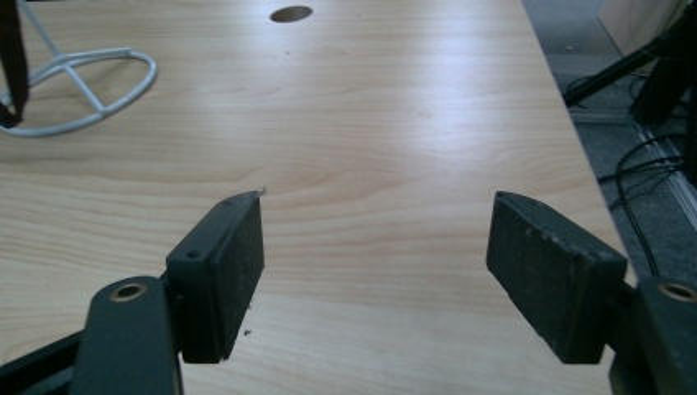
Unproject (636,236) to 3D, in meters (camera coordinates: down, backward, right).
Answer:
(0.105, -0.955, 0.779)

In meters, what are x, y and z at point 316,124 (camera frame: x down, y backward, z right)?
(-0.052, -0.256, -0.022)

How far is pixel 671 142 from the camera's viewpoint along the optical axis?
3.813 ft

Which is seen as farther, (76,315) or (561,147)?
(561,147)

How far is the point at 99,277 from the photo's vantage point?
0.18m

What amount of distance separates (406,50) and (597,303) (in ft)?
0.96

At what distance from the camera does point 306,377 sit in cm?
14.3

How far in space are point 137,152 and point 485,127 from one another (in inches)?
9.57

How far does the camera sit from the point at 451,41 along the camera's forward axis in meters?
0.32

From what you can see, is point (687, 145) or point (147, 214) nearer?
point (147, 214)

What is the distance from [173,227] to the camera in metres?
0.20

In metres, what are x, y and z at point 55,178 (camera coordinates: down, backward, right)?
(-0.013, -0.244, -0.201)

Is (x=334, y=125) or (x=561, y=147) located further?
(x=334, y=125)

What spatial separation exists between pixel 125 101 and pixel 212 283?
11.65 inches

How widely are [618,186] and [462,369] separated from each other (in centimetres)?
120.6

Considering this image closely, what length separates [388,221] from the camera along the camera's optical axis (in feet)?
0.63

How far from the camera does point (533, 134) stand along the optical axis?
227 millimetres

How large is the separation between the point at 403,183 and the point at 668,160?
1291mm

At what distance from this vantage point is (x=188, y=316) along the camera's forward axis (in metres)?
0.07

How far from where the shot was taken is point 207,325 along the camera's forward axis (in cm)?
7.0

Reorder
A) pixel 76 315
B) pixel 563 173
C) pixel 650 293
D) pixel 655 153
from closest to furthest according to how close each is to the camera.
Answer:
pixel 650 293
pixel 76 315
pixel 563 173
pixel 655 153

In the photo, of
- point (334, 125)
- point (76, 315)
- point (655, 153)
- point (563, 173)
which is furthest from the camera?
point (655, 153)

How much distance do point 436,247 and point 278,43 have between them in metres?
0.27

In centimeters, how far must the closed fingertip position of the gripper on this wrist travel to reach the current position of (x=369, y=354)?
6.8

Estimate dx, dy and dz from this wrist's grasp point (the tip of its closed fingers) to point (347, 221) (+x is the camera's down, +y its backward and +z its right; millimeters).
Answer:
(7, -82, -9)

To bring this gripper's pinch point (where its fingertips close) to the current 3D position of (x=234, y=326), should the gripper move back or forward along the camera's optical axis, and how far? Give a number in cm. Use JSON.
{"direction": "back", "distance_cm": 3.5}

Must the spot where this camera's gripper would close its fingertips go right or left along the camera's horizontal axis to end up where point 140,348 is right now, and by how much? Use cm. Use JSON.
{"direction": "left", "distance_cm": 3.9}
